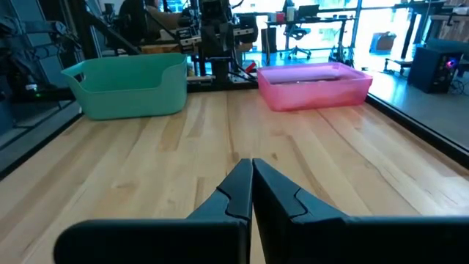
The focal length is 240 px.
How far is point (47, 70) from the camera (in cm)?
74.5
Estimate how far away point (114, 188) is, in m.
0.351
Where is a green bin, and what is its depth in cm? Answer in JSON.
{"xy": [130, 83], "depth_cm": 68.6}
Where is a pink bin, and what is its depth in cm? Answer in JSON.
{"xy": [303, 86], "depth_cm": 54.3}
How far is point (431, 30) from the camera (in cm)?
313.5
